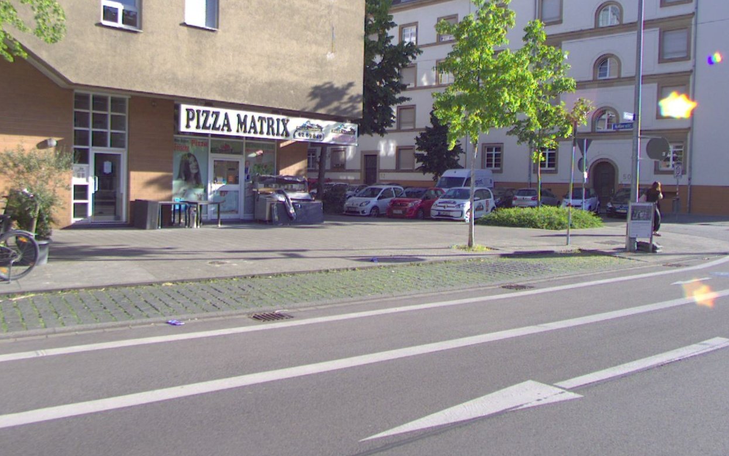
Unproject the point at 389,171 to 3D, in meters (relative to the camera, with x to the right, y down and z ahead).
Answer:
(1.93, -4.46, 47.59)

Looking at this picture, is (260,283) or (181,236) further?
(181,236)

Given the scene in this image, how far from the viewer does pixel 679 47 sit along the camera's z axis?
34644mm

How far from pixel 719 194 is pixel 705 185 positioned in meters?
0.85

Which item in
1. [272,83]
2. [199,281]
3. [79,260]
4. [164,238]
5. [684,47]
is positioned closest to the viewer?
[199,281]

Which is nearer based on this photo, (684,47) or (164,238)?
(164,238)

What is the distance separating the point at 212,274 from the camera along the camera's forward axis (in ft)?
31.9

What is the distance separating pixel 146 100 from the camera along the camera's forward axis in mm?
16883

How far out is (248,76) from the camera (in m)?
17.8

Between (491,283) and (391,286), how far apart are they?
6.84ft

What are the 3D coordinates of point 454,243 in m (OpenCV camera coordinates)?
(2.29, 0.36, 15.18)

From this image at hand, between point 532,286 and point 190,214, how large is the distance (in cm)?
1063

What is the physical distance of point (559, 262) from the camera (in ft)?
43.1

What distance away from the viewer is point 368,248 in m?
13.5

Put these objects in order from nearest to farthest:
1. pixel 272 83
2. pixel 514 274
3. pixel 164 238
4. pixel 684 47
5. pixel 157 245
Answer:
pixel 514 274 < pixel 157 245 < pixel 164 238 < pixel 272 83 < pixel 684 47

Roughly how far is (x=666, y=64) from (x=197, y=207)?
2999 cm

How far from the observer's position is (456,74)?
15.0 metres

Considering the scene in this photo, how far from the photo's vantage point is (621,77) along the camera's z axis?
36408 millimetres

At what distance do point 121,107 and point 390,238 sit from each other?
9116mm

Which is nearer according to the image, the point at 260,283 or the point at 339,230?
the point at 260,283

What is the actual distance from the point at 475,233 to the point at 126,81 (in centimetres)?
1096

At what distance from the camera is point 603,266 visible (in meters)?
12.8

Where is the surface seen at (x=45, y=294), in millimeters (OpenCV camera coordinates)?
(-4501, 904, 7957)
